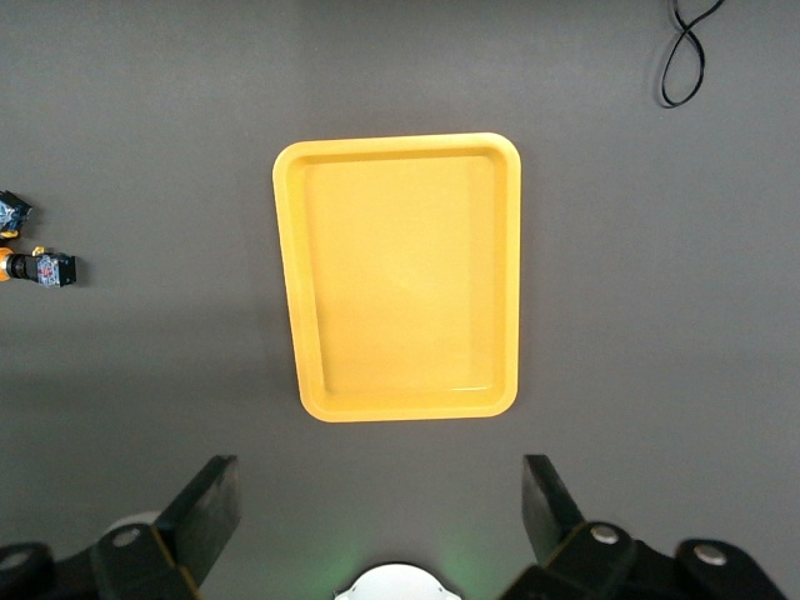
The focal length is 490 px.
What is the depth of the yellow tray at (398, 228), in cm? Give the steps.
Physical size: about 33.0 cm
Opposite edges: (395, 137), (405, 419)
Apparent size = sqrt((405 - 395)^2 + (419 - 137)^2) = 282 px
Depth = focal length * physical size / apparent size = 490 * 33.0 / 282 = 57.3 cm
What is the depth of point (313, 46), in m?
0.51
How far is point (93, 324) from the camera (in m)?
0.61
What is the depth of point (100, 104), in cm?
53.0
